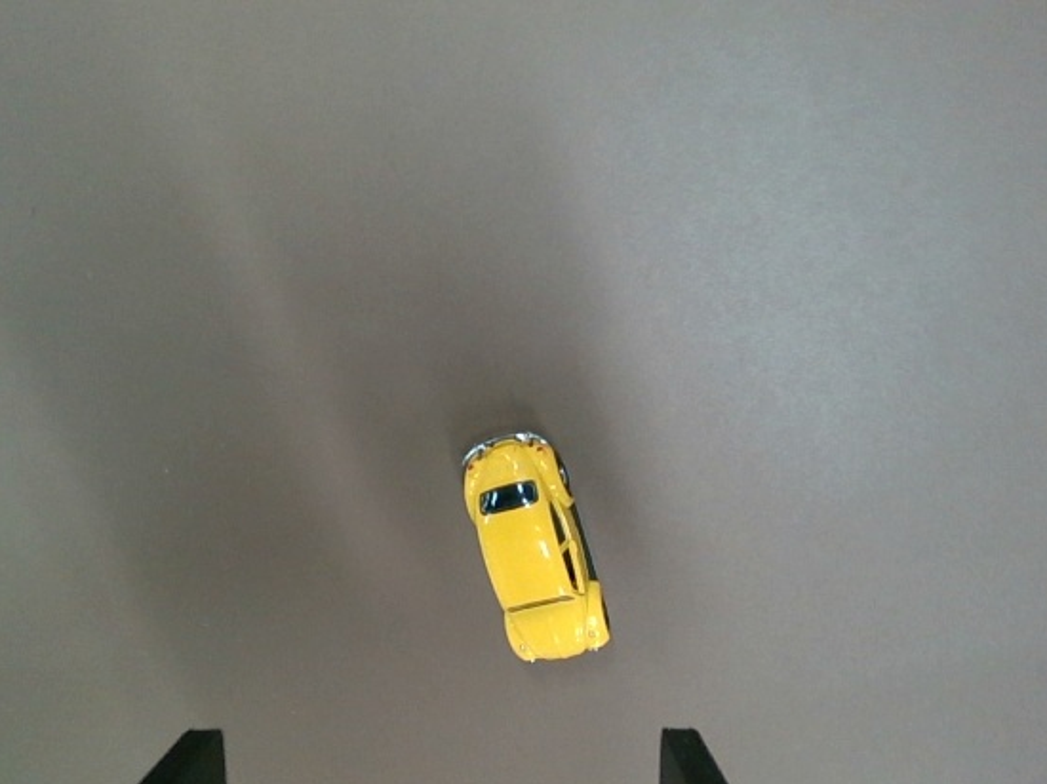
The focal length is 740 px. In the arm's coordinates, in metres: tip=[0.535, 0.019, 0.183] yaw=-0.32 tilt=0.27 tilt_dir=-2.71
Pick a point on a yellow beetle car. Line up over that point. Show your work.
Yellow beetle car: pixel (516, 486)
Where the gripper would land: (539, 511)
Error right in the image ≈ -0.011 m
Error up in the image ≈ 0.010 m
Image right, in the arm's axes = (cos(yaw), sin(yaw)) = (cos(-0.32), sin(-0.32)) = (0.949, -0.315)
Image up, in the arm's axes = (-sin(yaw), cos(yaw)) = (0.315, 0.949)
Move = error right × image right + error up × image up = -0.011 × (0.949, -0.315) + 0.010 × (0.315, 0.949) = (-0.007, 0.013) m
Goal = tip + move = (0.535, 0.019) + (-0.007, 0.013) = (0.528, 0.032) m
Distance to move = √((-0.007)² + 0.013²) = 0.015 m
Lined up already (within 0.02 m)? 0.015 < 0.02, so yes
